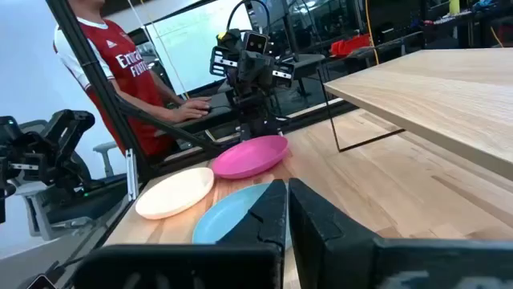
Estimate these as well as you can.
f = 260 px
As shown by the wrist cam, the gripper reaches the light blue plate @ (225, 213) in aim by moving down.
The approach depth from the fingertips to the light blue plate @ (225, 213) is about 29 cm.
The left/right gap between the gripper fingers and the light blue plate @ (225, 213) measures 8 cm left.
